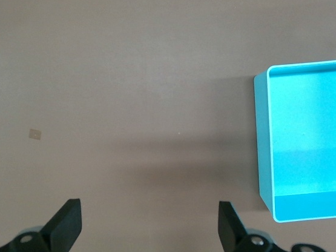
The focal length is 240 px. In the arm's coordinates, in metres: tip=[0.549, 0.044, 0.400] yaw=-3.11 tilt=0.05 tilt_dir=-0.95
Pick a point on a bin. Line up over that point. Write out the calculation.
Bin: pixel (263, 138)
Spot straight below the gripper: (166, 134)
Offset right in the image ≈ 0.215 m
Offset up in the image ≈ -0.005 m
Image right, in the arm's axes = (cos(yaw), sin(yaw)) = (cos(-3.11), sin(-3.11)) = (-1.000, -0.032)
Image up, in the arm's axes = (-sin(yaw), cos(yaw)) = (0.032, -1.000)
Move = offset right * image right + offset up * image up = 0.215 * (-1.000, -0.032) + (-0.005) * (0.032, -1.000) = (-0.215, -0.002) m
New position = tip + move = (0.549, 0.044) + (-0.215, -0.002) = (0.334, 0.042) m
Distance to move = sqrt((-0.215)^2 + (-0.002)^2) = 0.215 m
Lined up before the move (within 0.02 m)? 0.215 >= 0.02, so no
